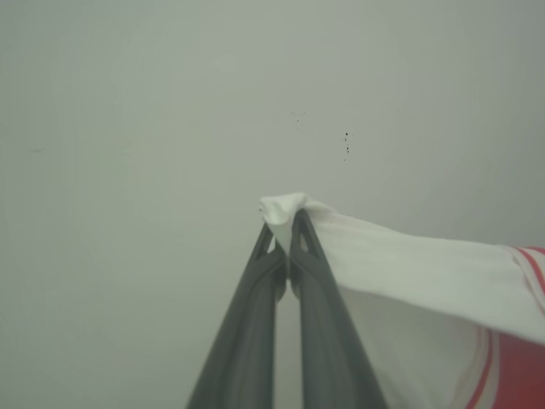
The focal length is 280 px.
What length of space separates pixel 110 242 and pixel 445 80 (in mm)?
656

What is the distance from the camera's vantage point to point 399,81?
1.524 ft

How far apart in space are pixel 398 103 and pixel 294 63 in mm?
195

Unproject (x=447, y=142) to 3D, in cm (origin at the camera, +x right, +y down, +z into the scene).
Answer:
(32.0, -11.3, 47.5)

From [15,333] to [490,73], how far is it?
0.987 m

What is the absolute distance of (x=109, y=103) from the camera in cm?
44.4

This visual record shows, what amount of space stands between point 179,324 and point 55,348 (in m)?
0.227

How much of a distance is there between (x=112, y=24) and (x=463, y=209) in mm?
675

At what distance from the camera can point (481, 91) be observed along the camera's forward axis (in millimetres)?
468

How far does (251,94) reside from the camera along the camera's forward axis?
1.495ft

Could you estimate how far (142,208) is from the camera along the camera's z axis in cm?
48.2

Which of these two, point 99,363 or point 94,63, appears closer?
point 94,63

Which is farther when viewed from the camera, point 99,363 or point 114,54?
point 99,363

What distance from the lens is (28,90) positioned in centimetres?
43.0

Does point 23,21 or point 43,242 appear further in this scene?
point 43,242

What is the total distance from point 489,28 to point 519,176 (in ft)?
0.947

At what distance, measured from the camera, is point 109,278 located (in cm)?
50.0

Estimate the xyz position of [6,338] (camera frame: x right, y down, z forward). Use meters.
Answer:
(-0.476, 0.241, 0.515)

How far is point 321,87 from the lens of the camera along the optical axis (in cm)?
46.1

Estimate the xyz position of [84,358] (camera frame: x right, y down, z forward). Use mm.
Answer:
(-337, 276, 520)

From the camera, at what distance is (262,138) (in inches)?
18.39
